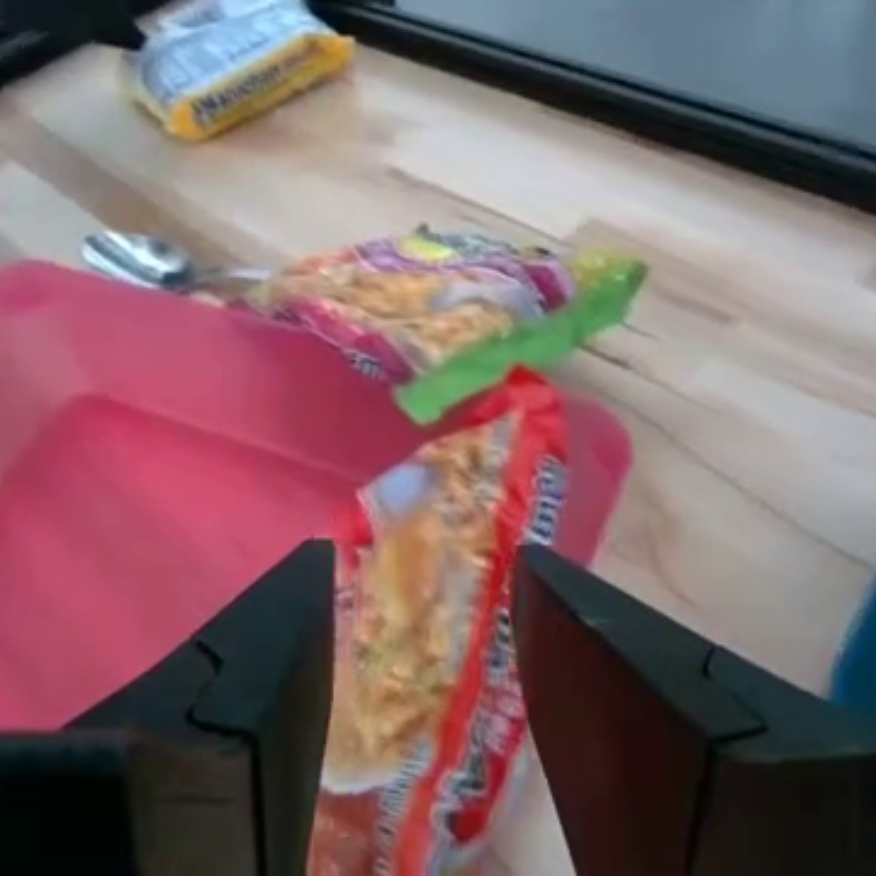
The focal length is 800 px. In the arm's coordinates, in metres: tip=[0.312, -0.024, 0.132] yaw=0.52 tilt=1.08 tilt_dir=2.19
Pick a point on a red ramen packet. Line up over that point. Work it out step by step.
Red ramen packet: pixel (427, 733)
Where the gripper would land: (456, 714)
Gap right in the image ≈ -0.006 m
Gap up in the image ≈ -0.002 m
Image right, in the arm's axes = (cos(yaw), sin(yaw)) = (cos(0.52), sin(0.52)) = (0.868, 0.497)
Image up, in the arm's axes = (-sin(yaw), cos(yaw)) = (-0.497, 0.868)
Move = gap right * image right + gap up * image up = -0.006 * (0.868, 0.497) + (-0.002) * (-0.497, 0.868) = (-0.004, -0.005) m
New position = tip + move = (0.312, -0.024) + (-0.004, -0.005) = (0.308, -0.029) m
Distance to move = sqrt((-0.004)^2 + (-0.005)^2) = 0.006 m
Lined up to begin with (within 0.02 m)? 0.006 < 0.02, so yes
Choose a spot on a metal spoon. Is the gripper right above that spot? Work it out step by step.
Metal spoon: pixel (139, 259)
Where the gripper would land: (456, 714)
Gap right in the image ≈ -0.138 m
Gap up in the image ≈ 0.260 m
Image right, in the arm's axes = (cos(yaw), sin(yaw)) = (cos(0.52), sin(0.52)) = (0.868, 0.497)
Image up, in the arm's axes = (-sin(yaw), cos(yaw)) = (-0.497, 0.868)
Move = gap right * image right + gap up * image up = -0.138 * (0.868, 0.497) + 0.260 * (-0.497, 0.868) = (-0.249, 0.157) m
New position = tip + move = (0.312, -0.024) + (-0.249, 0.157) = (0.063, 0.133) m
Distance to move = sqrt((-0.249)^2 + 0.157^2) = 0.294 m
Lined up (within 0.02 m)? 0.294 >= 0.02, so no
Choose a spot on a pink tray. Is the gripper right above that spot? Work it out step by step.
Pink tray: pixel (113, 439)
Where the gripper would land: (456, 714)
Gap right in the image ≈ -0.141 m
Gap up in the image ≈ 0.165 m
Image right, in the arm's axes = (cos(yaw), sin(yaw)) = (cos(0.52), sin(0.52)) = (0.868, 0.497)
Image up, in the arm's axes = (-sin(yaw), cos(yaw)) = (-0.497, 0.868)
Move = gap right * image right + gap up * image up = -0.141 * (0.868, 0.497) + 0.165 * (-0.497, 0.868) = (-0.204, 0.073) m
New position = tip + move = (0.312, -0.024) + (-0.204, 0.073) = (0.108, 0.049) m
Distance to move = sqrt((-0.204)^2 + 0.073^2) = 0.217 m
Lined up (within 0.02 m)? 0.217 >= 0.02, so no
